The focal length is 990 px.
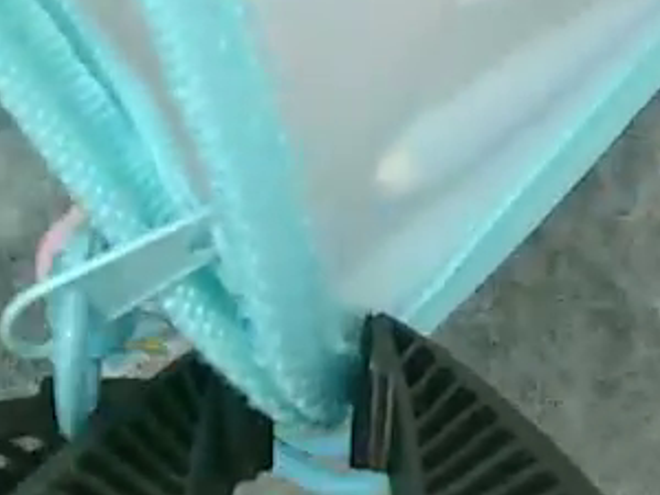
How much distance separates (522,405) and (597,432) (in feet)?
0.066

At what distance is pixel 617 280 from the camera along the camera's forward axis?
24.7 centimetres

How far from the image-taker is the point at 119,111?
0.095 m

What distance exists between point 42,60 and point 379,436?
2.19 inches

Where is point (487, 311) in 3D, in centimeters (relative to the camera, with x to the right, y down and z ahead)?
(3.9, 1.6, 24.4)

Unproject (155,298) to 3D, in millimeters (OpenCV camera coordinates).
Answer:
(-18, 5, 104)

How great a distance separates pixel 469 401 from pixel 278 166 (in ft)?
0.116

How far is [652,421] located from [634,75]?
0.283 ft

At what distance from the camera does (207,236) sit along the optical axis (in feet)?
0.331

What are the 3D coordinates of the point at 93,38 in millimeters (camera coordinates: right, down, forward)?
(-22, -20, 94)

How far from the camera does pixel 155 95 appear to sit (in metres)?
0.097

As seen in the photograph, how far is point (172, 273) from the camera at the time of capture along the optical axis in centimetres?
10.1

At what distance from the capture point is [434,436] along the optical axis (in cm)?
11.0

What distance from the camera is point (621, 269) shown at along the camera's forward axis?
9.73 inches

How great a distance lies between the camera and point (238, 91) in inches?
3.80

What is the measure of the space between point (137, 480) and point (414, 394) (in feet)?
0.110

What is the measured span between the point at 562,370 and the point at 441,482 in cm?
15.2

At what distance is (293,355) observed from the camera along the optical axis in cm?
11.0
